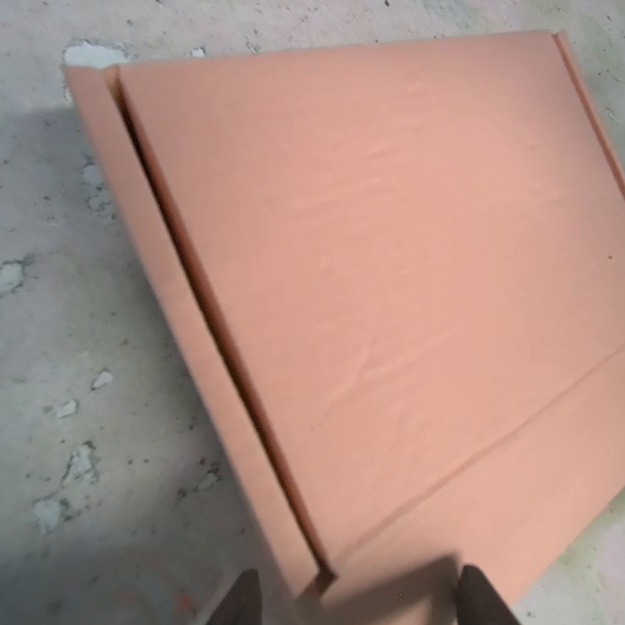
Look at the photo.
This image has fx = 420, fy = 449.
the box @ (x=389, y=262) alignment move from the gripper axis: Right 9 millimeters, then up 59 millimeters.
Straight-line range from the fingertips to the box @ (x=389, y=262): 70 millimeters.
